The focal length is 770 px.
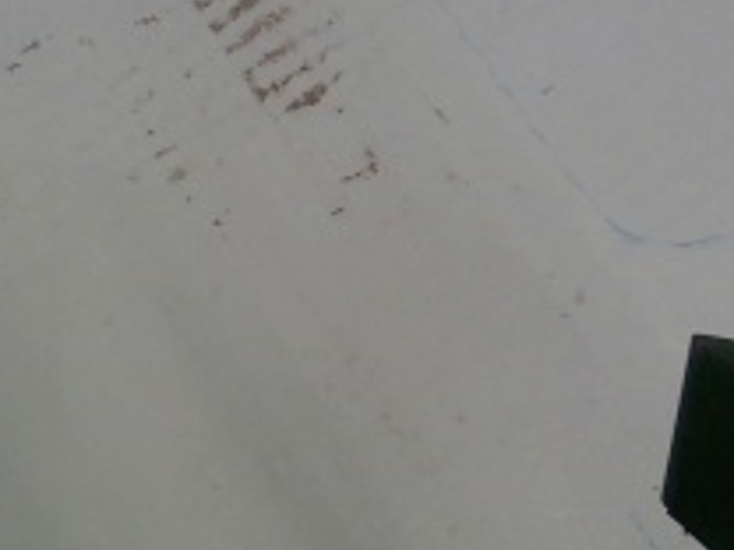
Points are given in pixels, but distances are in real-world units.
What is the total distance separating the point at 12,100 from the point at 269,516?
0.571 ft

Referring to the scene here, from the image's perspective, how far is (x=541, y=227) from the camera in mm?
276

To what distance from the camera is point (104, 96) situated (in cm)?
27.1

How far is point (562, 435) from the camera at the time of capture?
10.08 inches

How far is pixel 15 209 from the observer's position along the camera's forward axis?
255mm

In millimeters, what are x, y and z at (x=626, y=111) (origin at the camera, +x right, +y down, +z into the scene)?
(90, -57, 292)

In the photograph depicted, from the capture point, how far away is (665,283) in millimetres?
275

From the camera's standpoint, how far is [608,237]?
277 millimetres

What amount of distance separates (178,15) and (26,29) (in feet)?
0.187

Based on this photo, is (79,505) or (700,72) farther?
(700,72)

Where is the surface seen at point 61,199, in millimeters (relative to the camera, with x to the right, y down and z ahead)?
(-107, -27, 258)

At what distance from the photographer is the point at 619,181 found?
28.4 centimetres

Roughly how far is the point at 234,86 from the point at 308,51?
3.0 cm

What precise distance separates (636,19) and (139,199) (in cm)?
19.2

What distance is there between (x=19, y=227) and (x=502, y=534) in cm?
19.0

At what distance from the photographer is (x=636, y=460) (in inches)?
10.10

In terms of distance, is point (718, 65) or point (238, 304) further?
point (718, 65)

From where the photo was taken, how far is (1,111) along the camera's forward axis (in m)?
0.265

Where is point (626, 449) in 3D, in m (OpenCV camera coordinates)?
(0.081, 0.056, 0.257)

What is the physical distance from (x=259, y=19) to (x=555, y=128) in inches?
4.48

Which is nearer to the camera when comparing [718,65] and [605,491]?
[605,491]
